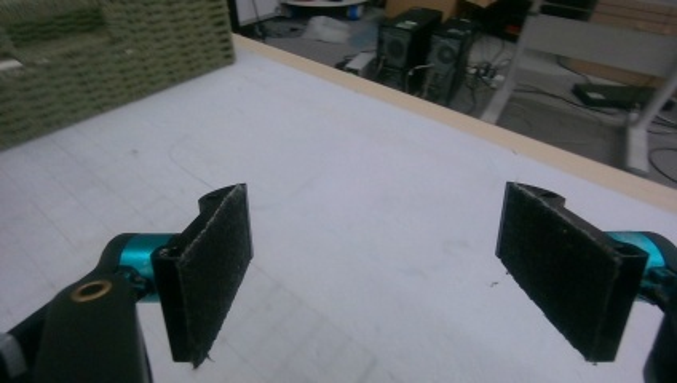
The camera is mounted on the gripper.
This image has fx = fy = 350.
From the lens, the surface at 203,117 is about 0.389 meters away.
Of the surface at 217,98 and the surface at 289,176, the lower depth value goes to the surface at 289,176.
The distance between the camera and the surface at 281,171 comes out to 0.323 meters.
